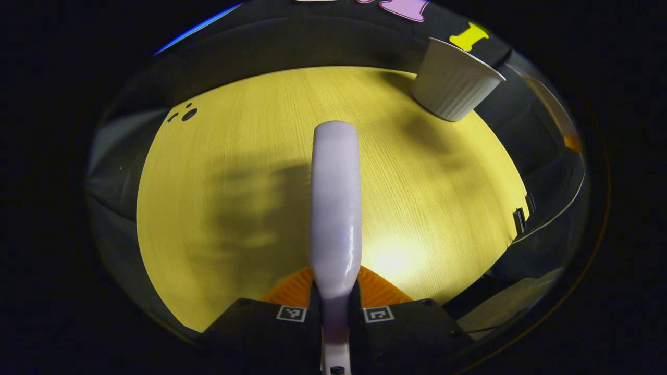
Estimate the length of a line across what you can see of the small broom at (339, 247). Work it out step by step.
True size ≈ 3.2 cm
Edges: (309, 247), (361, 247)
Size in pixels = 361 - 309 = 52 px
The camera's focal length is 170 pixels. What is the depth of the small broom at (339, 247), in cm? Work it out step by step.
Depth = focal length · true size / size in pixels = 170 · 3.2 / 52 = 10.5 cm
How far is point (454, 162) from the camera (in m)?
0.234
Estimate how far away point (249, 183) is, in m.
0.194
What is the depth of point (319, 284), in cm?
9.3
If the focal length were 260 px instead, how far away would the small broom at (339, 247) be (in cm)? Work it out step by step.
Depth = focal length · true size / size in pixels = 260 · 3.2 / 52 = 16.0 cm
